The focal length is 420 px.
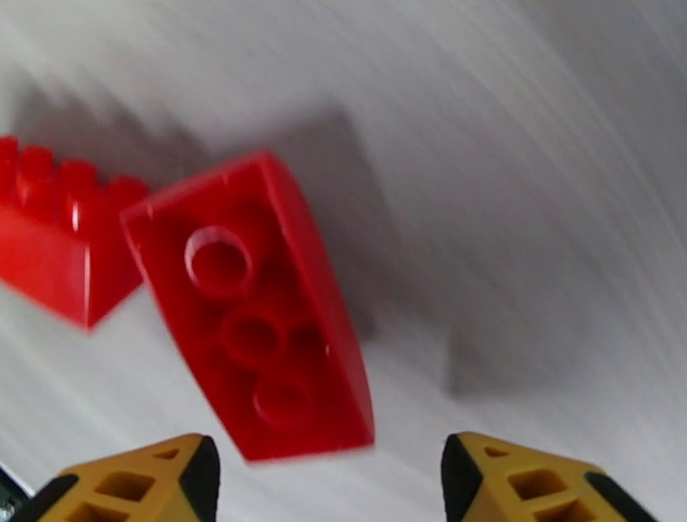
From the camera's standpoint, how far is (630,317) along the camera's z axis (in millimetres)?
94

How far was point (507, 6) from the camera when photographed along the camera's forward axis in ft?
0.234

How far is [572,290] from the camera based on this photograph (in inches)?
3.66

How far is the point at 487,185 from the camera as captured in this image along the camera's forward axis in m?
0.086

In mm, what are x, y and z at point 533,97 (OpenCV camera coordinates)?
(41, -35, 78)

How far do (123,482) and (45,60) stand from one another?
4.26 inches

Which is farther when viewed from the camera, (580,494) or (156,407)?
(156,407)

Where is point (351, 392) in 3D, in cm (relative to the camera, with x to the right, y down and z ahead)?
(0.2, 2.6, 8.0)

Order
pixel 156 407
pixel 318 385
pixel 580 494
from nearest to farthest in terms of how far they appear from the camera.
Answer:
pixel 580 494
pixel 318 385
pixel 156 407

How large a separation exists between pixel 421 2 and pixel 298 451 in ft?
0.331

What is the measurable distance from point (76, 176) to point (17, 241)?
0.022m

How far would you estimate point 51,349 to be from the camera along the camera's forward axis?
0.114 meters

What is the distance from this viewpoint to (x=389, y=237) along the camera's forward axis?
0.301ft

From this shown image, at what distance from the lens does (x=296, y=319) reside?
0.076 meters

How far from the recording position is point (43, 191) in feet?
0.227

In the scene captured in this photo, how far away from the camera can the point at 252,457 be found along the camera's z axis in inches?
3.45

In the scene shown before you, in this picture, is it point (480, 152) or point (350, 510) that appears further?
point (350, 510)

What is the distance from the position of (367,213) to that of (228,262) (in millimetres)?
32

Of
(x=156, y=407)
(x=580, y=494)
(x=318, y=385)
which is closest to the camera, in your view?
(x=580, y=494)

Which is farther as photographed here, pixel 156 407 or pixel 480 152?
pixel 156 407

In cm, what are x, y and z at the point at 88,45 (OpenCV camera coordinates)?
(-6.5, -5.4, 7.9)

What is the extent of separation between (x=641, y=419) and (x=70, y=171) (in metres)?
0.187
